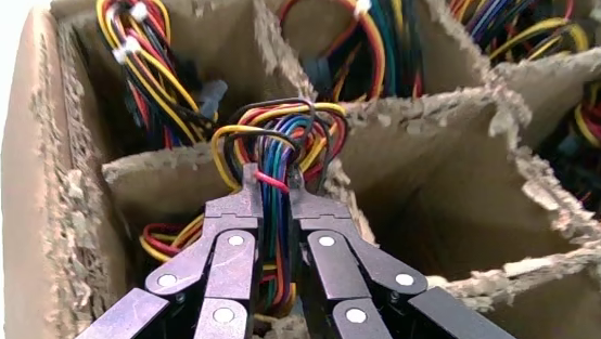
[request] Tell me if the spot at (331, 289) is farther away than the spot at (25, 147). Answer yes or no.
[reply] no
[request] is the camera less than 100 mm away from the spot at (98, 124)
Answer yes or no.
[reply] no
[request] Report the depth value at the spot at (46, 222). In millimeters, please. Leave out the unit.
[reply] 143
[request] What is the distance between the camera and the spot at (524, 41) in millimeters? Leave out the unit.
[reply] 269
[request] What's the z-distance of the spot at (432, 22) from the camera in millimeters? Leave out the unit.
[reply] 255
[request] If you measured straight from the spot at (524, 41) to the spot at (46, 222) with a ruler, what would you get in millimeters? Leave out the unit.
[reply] 251
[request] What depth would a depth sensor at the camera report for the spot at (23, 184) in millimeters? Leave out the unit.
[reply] 161
